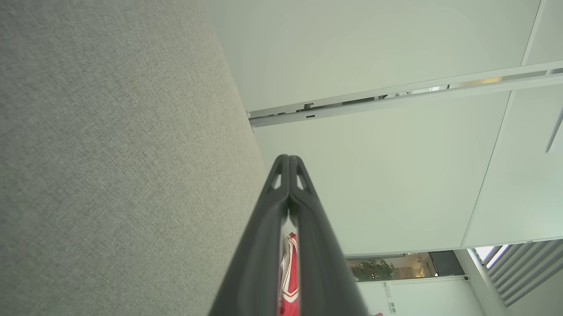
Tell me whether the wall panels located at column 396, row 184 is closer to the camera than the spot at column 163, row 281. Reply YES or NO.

NO.

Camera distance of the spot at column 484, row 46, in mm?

~639 millimeters.

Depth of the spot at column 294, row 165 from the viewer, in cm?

~9.2 centimeters.

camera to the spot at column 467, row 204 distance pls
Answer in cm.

~100.7 centimeters.

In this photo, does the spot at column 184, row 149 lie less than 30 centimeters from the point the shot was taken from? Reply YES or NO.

YES.

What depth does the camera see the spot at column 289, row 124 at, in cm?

~89.6 centimeters.

